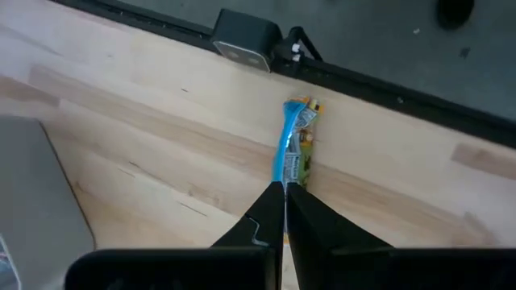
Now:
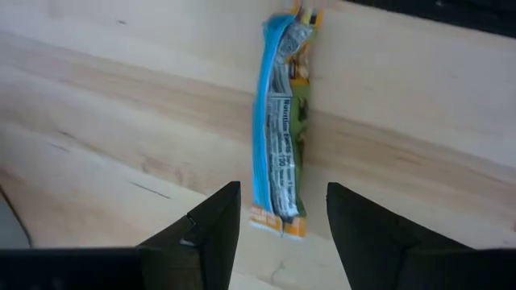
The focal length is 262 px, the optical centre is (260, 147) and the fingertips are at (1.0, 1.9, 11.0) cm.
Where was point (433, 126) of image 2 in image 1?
[395, 179]
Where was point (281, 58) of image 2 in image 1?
[295, 130]
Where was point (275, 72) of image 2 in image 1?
[290, 139]
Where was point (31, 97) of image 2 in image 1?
[112, 135]
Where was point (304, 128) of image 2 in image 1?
[307, 175]
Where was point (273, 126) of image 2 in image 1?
[287, 174]
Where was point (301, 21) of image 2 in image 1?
[310, 107]
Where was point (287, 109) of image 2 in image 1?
[297, 162]
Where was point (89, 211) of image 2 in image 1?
[144, 222]
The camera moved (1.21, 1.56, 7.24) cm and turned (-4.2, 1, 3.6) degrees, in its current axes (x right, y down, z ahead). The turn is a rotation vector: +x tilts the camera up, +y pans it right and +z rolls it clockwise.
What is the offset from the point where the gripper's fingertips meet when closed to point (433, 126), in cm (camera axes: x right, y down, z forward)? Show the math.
Same point in image 1: (395, 179)
Lens distortion: small
Without the rotation = (395, 179) rotated by (4.2, -1, -3.6) degrees = (390, 151)
Parallax in x = 390 - 433 = -43 px
Pixels from centre = 390 - 260 = 130 px
Depth = (focal length · move right - pixels from centre · move ahead) / parallax = (262 · 1.21 - 130 · 7.24) / (-43) = (317.02 - 941.2) / (-43) = -624.18 / (-43) = 14.5 cm
Right of the camera = (x - centre x) · depth / focal length = (433 - 260) · 14.5 / 262 = 9.6 cm
Down from the camera = (y - centre y) · depth / focal length = (126 - 147) · 14.5 / 262 = -1.2 cm
Offset = (right, down, depth) - fingertips = (9.6, -1.2, 14.5) - (1.0, 1.9, 11.0) = (8.6, -3.1, 3.5) cm
Would the fingertips close on that exact spot? no
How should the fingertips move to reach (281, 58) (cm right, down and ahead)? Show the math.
Same point in image 1: (295, 130)
Lens distortion: small
Without the rotation = (295, 130) rotated by (4.2, -1, -3.6) degrees = (289, 109)
Parallax in y = 109 - 58 = 51 px
Pixels from centre = 109 - 147 = -38 px
Depth = (focal length · move down - pixels from centre · move ahead) / parallax = (262 · 1.56 - (-38) · 7.24) / 51 = (408.72 - (-275.12)) / 51 = 683.84 / 51 = 13.4 cm
Right of the camera = (x - centre x) · depth / focal length = (281 - 260) · 13.4 / 262 = 1.1 cm
Down from the camera = (y - centre y) · depth / focal length = (58 - 147) · 13.4 / 262 = -4.6 cm
Offset = (right, down, depth) - fingertips = (1.1, -4.6, 13.4) - (1.0, 1.9, 11.0) = (0.1, -6.5, 2.4) cm
Would the fingertips close on that exact spot? no
